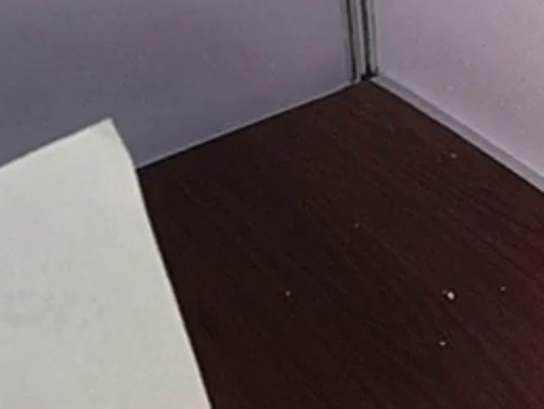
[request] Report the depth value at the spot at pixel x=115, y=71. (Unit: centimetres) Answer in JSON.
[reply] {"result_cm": 79.7}
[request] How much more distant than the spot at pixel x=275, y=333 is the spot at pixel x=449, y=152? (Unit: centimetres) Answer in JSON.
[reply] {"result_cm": 18.3}
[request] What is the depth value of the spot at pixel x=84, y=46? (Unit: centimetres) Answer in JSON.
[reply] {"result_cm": 76.2}
